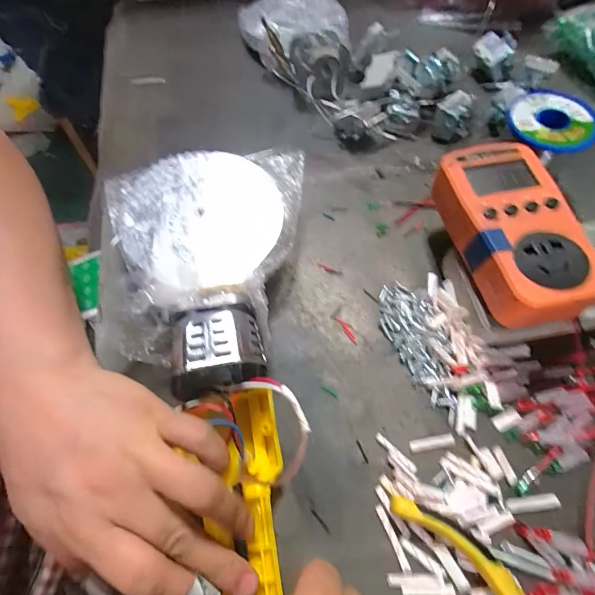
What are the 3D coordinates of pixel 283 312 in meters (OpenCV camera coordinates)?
(-0.011, 0.012, 0.277)

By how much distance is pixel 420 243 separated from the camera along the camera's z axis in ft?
1.011

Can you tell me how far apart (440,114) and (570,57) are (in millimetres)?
194

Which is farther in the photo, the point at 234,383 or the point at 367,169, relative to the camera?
the point at 367,169

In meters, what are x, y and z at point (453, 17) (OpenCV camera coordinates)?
(0.184, -0.331, 0.449)

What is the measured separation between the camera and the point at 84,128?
972 millimetres

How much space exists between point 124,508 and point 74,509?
2.0 centimetres

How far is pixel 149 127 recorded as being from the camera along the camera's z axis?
0.388 m

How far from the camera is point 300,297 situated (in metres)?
0.284

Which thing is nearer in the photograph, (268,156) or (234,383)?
(234,383)

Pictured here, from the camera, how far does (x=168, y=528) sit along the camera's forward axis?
6.44 inches

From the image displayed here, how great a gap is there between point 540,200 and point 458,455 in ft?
0.560

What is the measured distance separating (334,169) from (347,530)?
0.293 m

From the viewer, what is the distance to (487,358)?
0.248 m

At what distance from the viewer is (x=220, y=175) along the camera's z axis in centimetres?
28.9

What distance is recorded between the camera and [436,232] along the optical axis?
0.309 meters

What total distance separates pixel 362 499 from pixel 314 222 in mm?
219

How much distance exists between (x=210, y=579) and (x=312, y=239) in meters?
0.243

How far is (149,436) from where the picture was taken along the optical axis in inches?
6.77

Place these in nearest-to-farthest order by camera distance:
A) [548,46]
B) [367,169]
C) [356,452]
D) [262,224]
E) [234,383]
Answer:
[234,383], [356,452], [262,224], [367,169], [548,46]

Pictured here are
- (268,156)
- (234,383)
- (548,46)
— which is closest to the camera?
(234,383)

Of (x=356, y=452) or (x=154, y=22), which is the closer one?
(x=356, y=452)

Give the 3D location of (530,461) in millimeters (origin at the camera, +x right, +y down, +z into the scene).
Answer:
(145, 102, 222)
